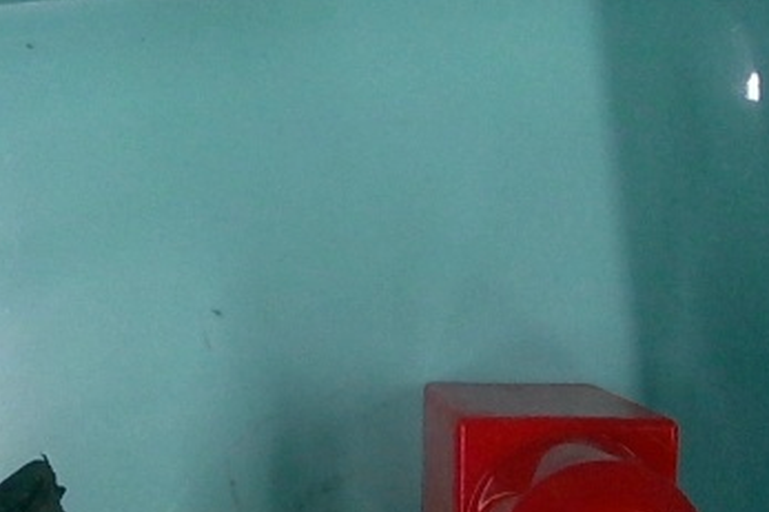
Prompt: In this picture, the red block at pixel [559, 510] is left of the gripper or right?
Response: right

Prompt: So how far away from us is the red block at pixel [559, 510] in this picture?
Response: approximately 9.8 centimetres

